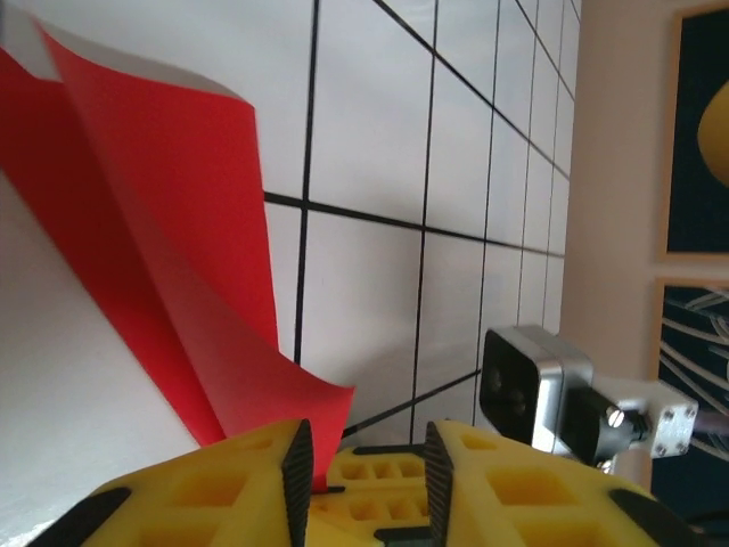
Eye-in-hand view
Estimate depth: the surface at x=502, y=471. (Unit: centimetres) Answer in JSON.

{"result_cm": 7.0}

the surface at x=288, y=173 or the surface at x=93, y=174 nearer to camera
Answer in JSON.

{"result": "surface at x=93, y=174"}

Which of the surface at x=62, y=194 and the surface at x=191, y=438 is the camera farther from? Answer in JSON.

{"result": "surface at x=191, y=438"}

